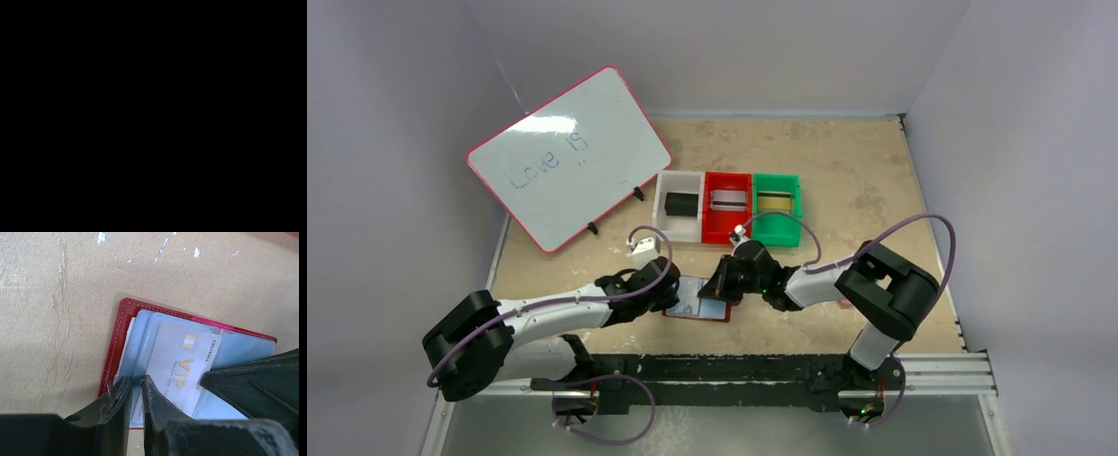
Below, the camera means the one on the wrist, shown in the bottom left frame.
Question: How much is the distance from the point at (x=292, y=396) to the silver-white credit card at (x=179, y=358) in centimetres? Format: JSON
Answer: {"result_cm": 8.2}

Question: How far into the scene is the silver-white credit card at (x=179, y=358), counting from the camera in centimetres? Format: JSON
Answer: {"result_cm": 16.1}

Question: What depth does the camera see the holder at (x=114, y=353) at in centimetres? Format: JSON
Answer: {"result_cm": 14.7}

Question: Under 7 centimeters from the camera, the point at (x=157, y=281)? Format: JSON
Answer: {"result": false}

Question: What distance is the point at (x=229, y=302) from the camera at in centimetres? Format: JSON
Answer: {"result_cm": 17.5}

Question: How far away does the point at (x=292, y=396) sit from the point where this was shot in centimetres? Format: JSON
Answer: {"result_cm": 13.8}

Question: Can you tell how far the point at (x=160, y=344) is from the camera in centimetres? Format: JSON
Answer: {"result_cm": 15.3}

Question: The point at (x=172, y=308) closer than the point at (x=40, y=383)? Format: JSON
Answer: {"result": false}

